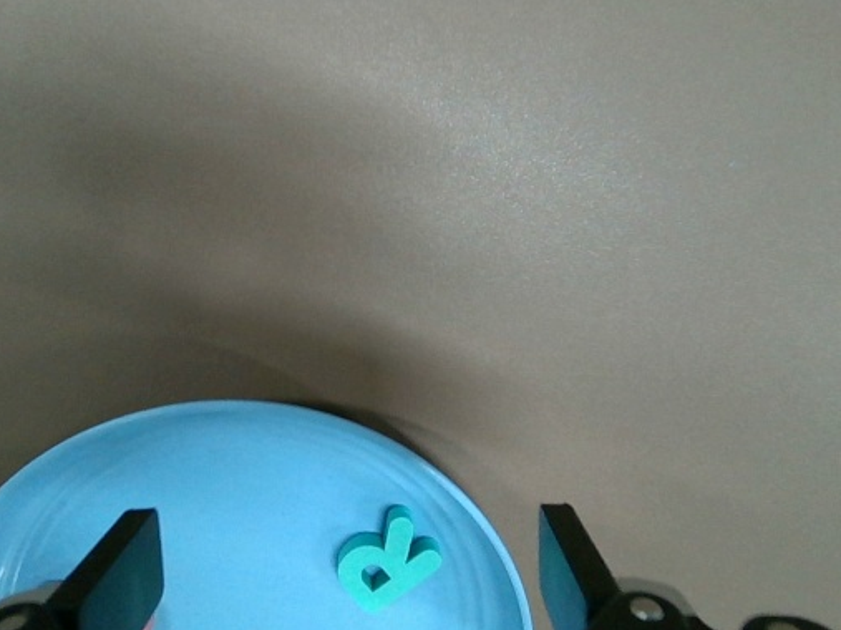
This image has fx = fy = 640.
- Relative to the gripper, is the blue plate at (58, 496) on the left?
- Yes.
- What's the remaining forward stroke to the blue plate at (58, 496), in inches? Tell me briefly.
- The gripper's remaining advance to be level with the blue plate at (58, 496) is 1.7 inches.
